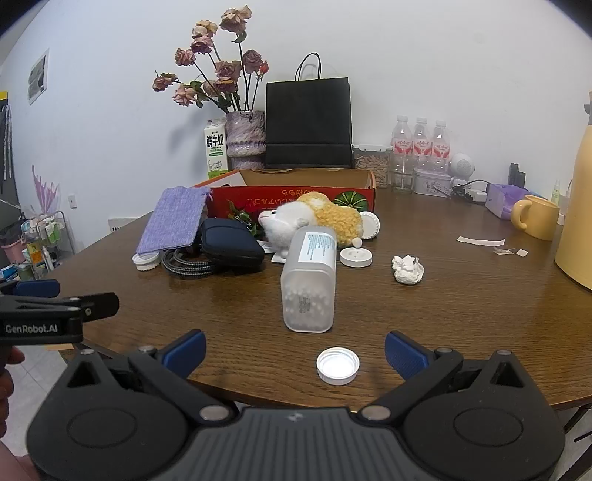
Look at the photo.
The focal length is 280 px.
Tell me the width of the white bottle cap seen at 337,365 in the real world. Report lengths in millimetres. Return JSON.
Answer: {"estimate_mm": 30}
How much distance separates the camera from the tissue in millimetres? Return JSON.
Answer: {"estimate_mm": 286}
